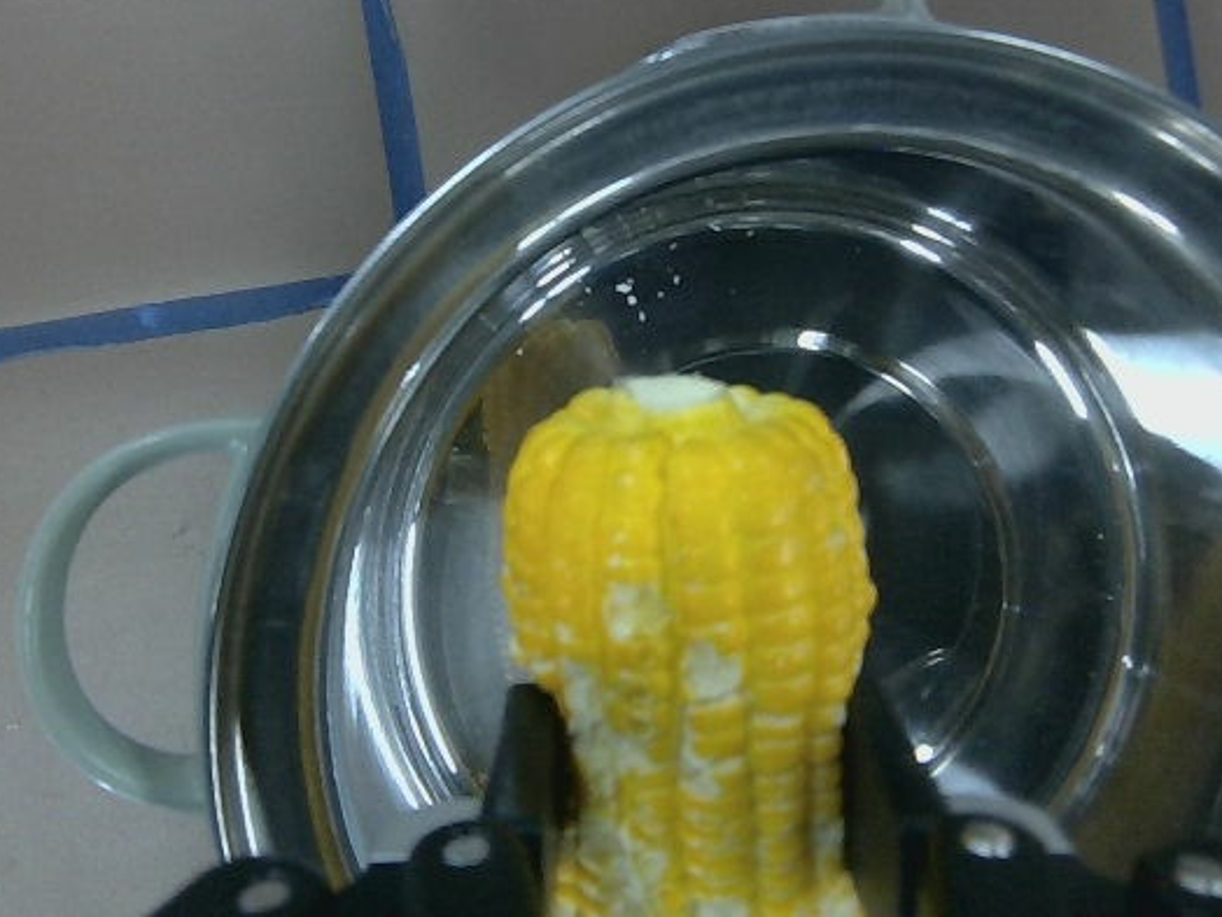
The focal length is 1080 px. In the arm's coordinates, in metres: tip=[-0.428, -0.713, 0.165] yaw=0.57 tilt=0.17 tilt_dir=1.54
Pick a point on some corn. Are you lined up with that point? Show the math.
Corn: at (684, 612)
Going straight down, the gripper lands at: (691, 749)
Gap right in the picture ≈ -0.004 m
Gap up in the picture ≈ 0.024 m
Picture right, in the arm's axes = (cos(yaw), sin(yaw)) = (cos(0.57), sin(0.57)) = (0.842, 0.540)
Picture up, in the arm's axes = (-sin(yaw), cos(yaw)) = (-0.540, 0.842)
Move = gap right × picture right + gap up × picture up = -0.004 × (0.842, 0.540) + 0.024 × (-0.540, 0.842) = (-0.016, 0.018) m
New position = tip + move = (-0.428, -0.713) + (-0.016, 0.018) = (-0.444, -0.695) m
Distance to move = √((-0.016)² + 0.018²) = 0.024 m
Lined up (within 0.02 m)? 0.024 ≥ 0.02, so no
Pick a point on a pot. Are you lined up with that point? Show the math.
Pot: at (297, 547)
Going straight down, the gripper lands at: (691, 749)
Gap right in the picture ≈ -0.065 m
Gap up in the picture ≈ 0.026 m
Picture right, in the arm's axes = (cos(yaw), sin(yaw)) = (cos(0.57), sin(0.57)) = (0.842, 0.540)
Picture up, in the arm's axes = (-sin(yaw), cos(yaw)) = (-0.540, 0.842)
Move = gap right × picture right + gap up × picture up = -0.065 × (0.842, 0.540) + 0.026 × (-0.540, 0.842) = (-0.069, -0.013) m
New position = tip + move = (-0.428, -0.713) + (-0.069, -0.013) = (-0.497, -0.726) m
Distance to move = √((-0.069)² + (-0.013)²) = 0.070 m
Lined up (within 0.02 m)? 0.070 ≥ 0.02, so no
